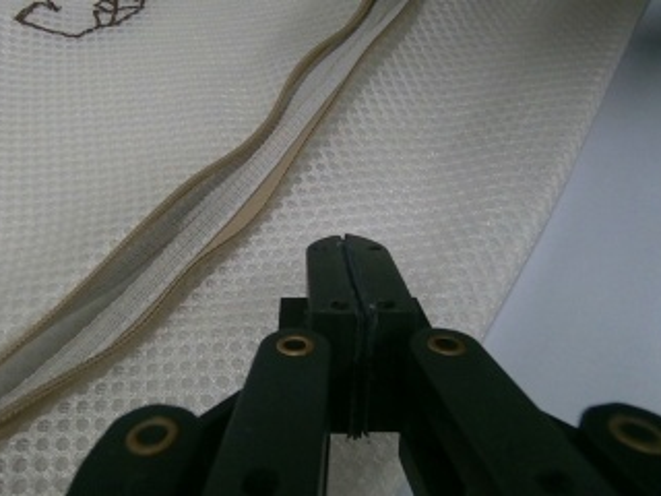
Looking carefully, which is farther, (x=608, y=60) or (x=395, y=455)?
(x=608, y=60)

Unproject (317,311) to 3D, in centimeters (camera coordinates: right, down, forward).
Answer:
(-0.2, 1.1, 7.6)

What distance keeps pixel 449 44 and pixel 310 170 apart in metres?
0.075

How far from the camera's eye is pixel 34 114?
142 millimetres

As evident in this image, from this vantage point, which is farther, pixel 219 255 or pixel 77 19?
pixel 77 19

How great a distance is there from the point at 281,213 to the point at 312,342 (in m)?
0.066

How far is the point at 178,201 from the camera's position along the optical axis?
0.125 metres

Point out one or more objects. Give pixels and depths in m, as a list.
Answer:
- zipper [199, 195]: 0.129 m

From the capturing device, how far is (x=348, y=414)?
7.6 cm

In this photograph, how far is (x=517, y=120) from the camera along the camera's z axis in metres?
0.150

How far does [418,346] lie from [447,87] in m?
0.114

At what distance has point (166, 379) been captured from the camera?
0.104 metres

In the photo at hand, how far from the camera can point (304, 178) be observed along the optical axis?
0.137 meters

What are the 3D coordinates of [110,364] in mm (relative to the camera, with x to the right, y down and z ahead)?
(-53, 28, 103)

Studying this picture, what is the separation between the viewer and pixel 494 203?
135 mm

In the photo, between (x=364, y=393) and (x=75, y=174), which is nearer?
(x=364, y=393)

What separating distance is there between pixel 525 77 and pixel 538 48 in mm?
16

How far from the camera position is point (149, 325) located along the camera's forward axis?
0.109 meters
